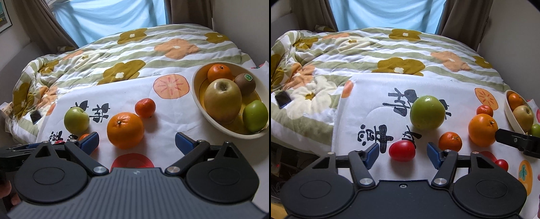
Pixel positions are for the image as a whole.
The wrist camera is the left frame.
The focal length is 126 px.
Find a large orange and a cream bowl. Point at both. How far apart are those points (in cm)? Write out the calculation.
Large orange: pixel (125, 130), depth ≈ 18.1 cm
Cream bowl: pixel (198, 101), depth ≈ 19.3 cm
Gap in the image plane ≈ 12.8 cm
Depth gap = 19.3 − 18.1 = 1.2 cm
Distance = √(gap in the image plane² + depth gap²) = √(12.8² + 1.2²) = 12.9 cm
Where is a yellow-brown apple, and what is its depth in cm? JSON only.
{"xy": [222, 99], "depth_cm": 15.4}
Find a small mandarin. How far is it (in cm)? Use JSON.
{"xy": [145, 107], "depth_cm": 22.1}
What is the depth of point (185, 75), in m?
0.289
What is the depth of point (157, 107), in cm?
24.6
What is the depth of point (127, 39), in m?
0.979
